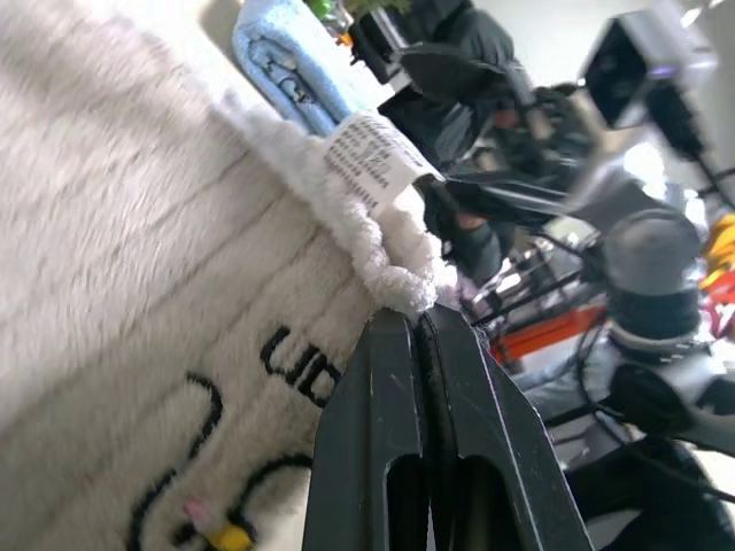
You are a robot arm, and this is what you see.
* **the small white label at (373, 157) depth:** 12.8 cm
* **the spot at (337, 86) depth:** 38.2 cm
* **the spot at (196, 127) depth:** 12.5 cm
* **the spot at (229, 45) depth:** 35.2 cm
* **the spot at (254, 481) depth:** 8.8 cm
* **the spot at (24, 116) depth:** 10.0 cm
